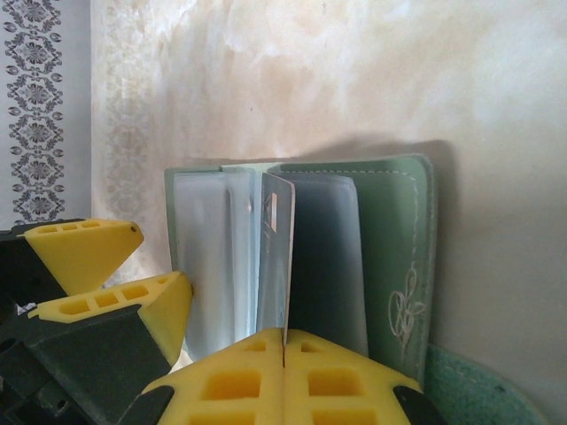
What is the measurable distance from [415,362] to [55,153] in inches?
25.59

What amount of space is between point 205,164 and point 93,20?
460 mm

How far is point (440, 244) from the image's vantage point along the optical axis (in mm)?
75

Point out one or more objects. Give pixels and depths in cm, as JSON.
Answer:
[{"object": "grey-green card holder", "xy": [394, 240], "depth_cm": 8.3}, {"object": "thin upright sheet", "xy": [275, 256], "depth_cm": 10.7}]

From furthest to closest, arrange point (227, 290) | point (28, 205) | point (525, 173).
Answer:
point (28, 205) → point (227, 290) → point (525, 173)

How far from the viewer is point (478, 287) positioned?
0.226 feet

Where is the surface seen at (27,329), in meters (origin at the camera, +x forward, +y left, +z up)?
(0.122, 0.091, -0.040)

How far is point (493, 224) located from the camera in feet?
0.218

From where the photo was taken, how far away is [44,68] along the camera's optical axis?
535 mm

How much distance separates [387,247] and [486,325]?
0.026 metres

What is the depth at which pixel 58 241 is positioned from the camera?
0.681 feet

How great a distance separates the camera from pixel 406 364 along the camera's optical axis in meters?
0.081

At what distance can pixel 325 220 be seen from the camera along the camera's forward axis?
9.8 centimetres

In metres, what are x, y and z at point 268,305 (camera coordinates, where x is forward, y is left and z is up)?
(0.117, 0.005, -0.030)

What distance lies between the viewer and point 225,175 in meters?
0.151

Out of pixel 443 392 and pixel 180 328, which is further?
pixel 180 328

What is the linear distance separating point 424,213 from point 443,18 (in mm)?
42
